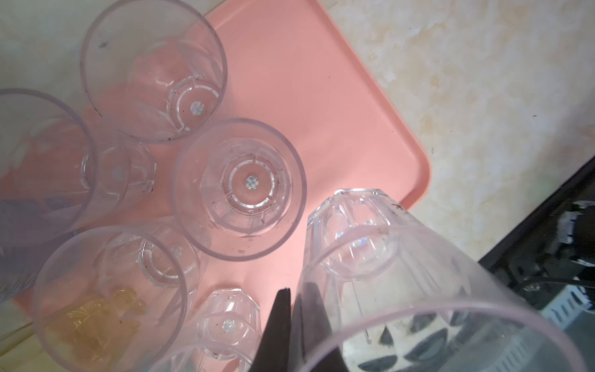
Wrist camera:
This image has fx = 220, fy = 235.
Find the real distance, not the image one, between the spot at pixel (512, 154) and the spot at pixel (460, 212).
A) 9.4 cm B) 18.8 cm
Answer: A) 9.4 cm
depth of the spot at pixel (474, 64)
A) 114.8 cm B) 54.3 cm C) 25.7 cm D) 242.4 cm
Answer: C) 25.7 cm
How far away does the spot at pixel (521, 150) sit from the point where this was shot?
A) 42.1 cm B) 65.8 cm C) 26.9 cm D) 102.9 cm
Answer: C) 26.9 cm
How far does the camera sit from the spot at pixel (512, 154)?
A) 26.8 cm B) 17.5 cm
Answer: A) 26.8 cm
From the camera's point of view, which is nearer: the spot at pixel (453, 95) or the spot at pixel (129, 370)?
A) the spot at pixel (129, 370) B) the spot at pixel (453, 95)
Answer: A) the spot at pixel (129, 370)
